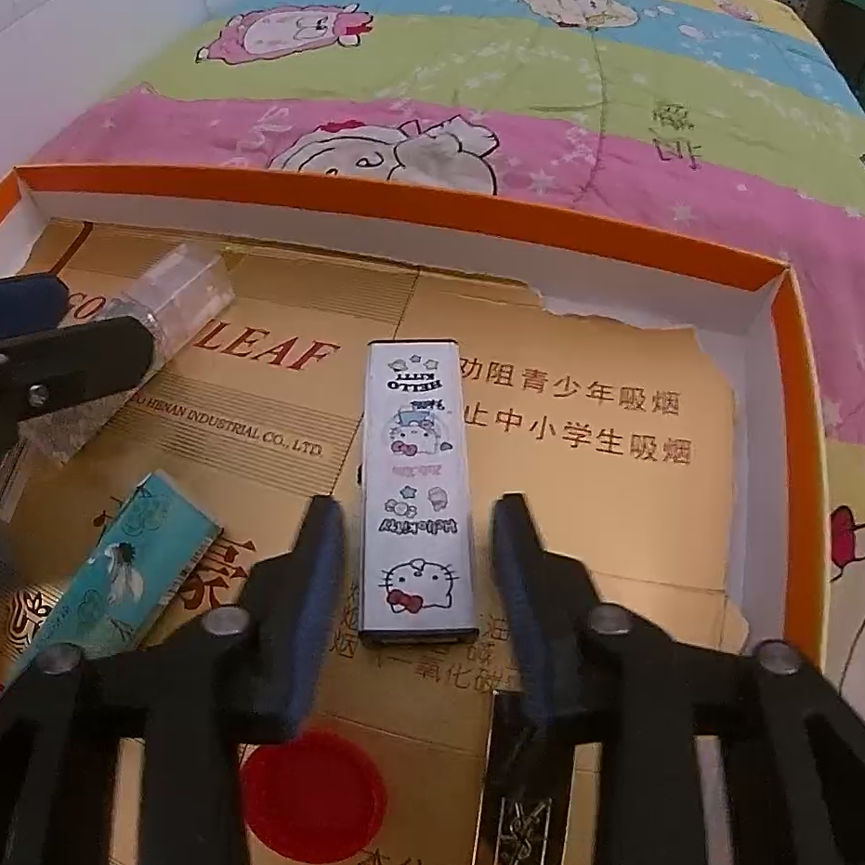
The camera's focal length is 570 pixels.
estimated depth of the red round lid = 9.2 cm
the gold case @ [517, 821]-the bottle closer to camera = the gold case
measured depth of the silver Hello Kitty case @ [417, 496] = 12.5 cm
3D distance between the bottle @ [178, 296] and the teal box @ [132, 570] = 8.2 cm
